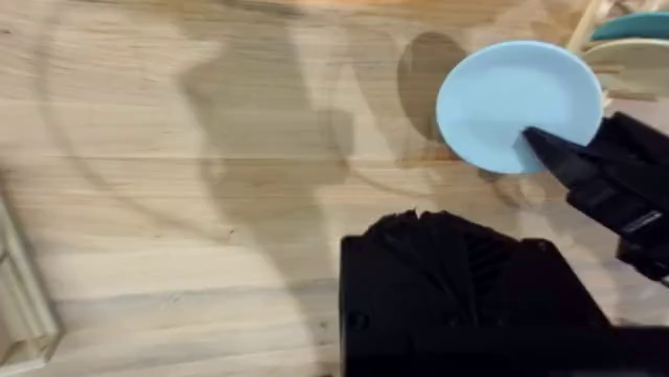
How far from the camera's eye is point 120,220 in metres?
0.35

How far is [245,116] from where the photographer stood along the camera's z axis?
352mm

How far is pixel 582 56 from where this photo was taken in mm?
393

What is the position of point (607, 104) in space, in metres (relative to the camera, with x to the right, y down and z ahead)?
(0.320, -0.102, 0.441)

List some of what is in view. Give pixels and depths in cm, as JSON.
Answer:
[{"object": "teal plate", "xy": [635, 25], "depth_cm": 35.0}, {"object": "cream plate", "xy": [636, 63], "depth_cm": 36.3}, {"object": "light blue plate", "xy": [518, 105], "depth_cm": 28.6}, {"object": "dish rack", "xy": [585, 24], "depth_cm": 40.9}]

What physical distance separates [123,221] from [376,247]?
0.28 m

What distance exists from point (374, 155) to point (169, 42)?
0.706 ft

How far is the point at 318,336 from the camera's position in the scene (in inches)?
17.83

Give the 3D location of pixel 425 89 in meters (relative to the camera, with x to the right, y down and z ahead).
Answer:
(0.097, -0.105, 0.391)

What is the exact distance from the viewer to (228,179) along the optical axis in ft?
1.20

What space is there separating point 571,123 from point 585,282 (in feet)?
1.24

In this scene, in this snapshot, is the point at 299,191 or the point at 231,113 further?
the point at 299,191

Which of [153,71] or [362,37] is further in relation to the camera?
[362,37]

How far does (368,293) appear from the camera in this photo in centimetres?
13.9

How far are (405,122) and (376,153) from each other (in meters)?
0.04

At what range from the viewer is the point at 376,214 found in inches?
16.60

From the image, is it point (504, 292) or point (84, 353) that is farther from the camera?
point (84, 353)

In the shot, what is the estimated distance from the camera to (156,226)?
36.2 cm
